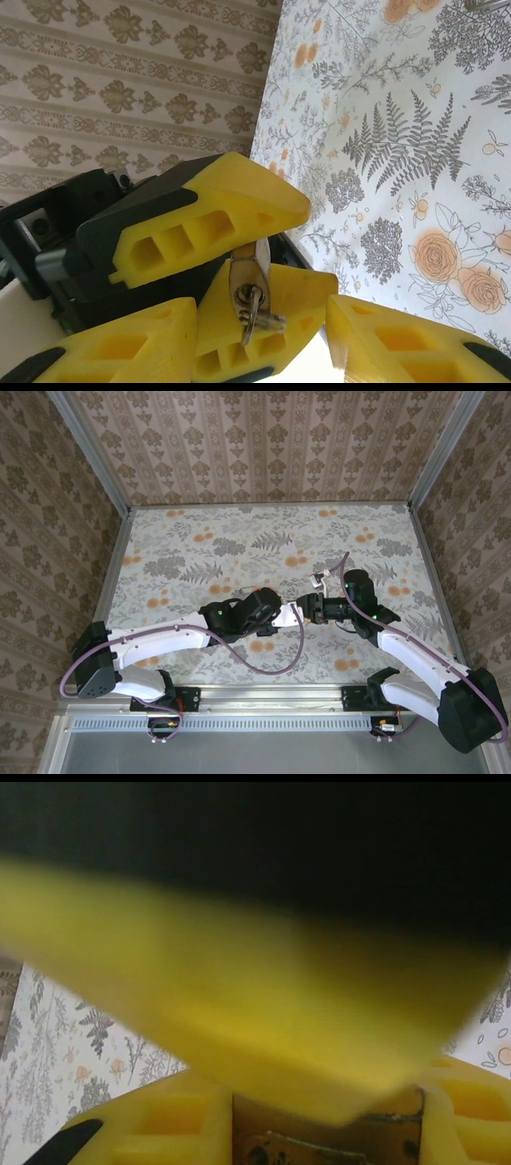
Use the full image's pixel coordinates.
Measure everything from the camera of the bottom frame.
(1) What distance is the padlock located at (332, 1147) from the robot's fingertips? Give it in millimeters. Format: JSON
Solution: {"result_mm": 32}
